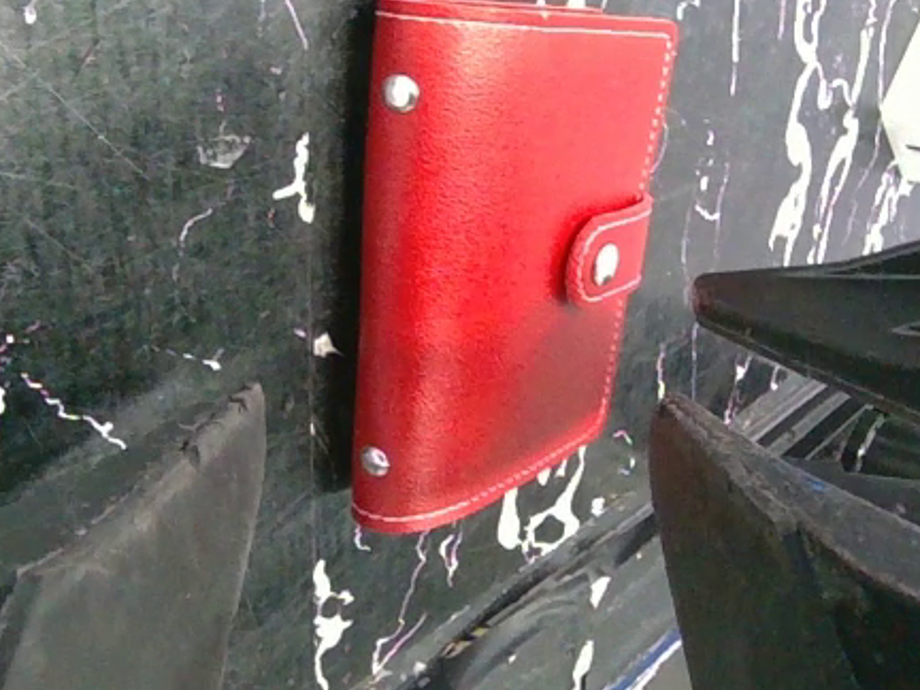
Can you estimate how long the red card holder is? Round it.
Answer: roughly 10 cm
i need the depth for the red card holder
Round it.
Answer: roughly 17 cm
